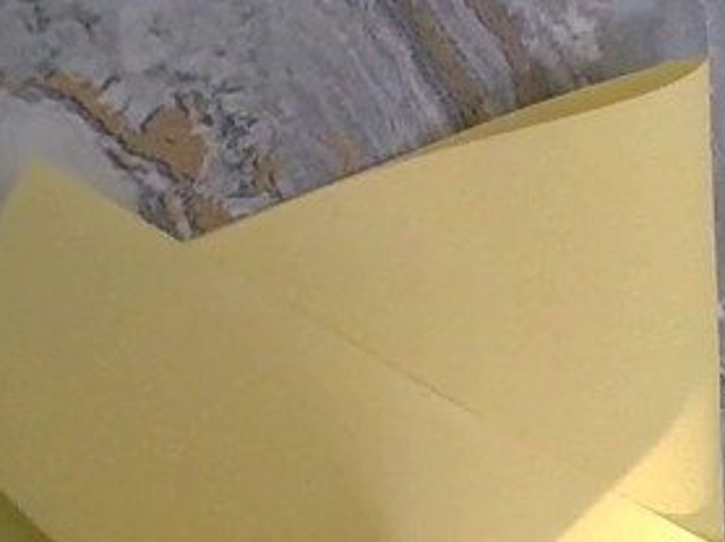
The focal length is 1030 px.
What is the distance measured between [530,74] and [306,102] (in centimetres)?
2.6

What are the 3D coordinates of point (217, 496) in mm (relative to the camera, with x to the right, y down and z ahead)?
(-11, 17, 77)

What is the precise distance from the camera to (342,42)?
8.1 cm

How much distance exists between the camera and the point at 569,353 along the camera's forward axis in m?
0.100

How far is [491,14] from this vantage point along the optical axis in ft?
0.300

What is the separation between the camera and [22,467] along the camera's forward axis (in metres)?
0.068

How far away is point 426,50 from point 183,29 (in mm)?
23

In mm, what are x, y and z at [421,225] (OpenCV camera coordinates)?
(5, -4, 87)

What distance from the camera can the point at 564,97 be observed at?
9.9 cm

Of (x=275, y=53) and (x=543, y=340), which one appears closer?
(x=275, y=53)

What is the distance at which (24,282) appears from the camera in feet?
0.218

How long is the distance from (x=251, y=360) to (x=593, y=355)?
4.0 cm

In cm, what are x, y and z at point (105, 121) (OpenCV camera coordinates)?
(-1.7, -1.0, 6.9)

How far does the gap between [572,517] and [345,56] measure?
5.2 centimetres

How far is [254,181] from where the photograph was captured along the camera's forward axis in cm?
7.8

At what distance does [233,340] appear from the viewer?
3.00 inches

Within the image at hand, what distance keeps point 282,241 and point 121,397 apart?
17 millimetres

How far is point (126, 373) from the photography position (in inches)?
2.80

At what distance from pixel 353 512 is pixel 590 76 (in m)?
0.049

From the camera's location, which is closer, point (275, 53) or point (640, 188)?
point (275, 53)
